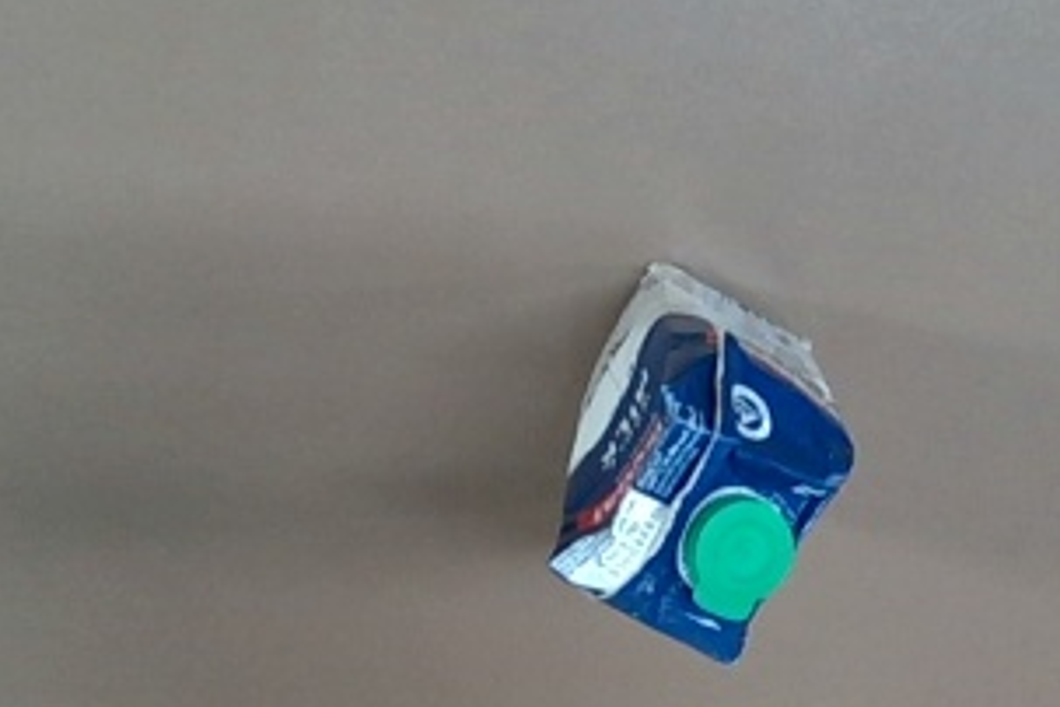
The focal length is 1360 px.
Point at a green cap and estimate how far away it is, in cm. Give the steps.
Pixel: (739, 551)
Endpoints: (693, 594), (779, 507)
Apparent span = sqrt((779 - 693)^2 + (594 - 507)^2) = 122 px
Physical span: about 3.5 cm
Depth = focal length * physical span / apparent span = 1360 * 3.5 / 122 = 39.0 cm
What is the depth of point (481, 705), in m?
0.626
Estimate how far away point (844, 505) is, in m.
0.597
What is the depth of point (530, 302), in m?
0.566
